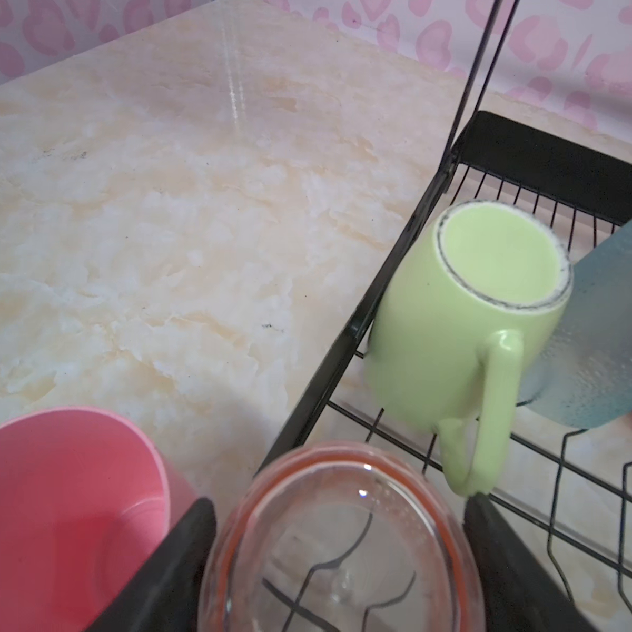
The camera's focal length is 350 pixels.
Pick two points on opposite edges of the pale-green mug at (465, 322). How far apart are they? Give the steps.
True size ≈ 11.6 cm
Opposite edges: (423, 430), (511, 206)
Size in the image = √((511 - 423)² + (430 - 206)²) = 241 px
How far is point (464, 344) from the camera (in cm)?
14.1
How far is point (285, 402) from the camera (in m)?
0.238
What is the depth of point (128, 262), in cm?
28.6
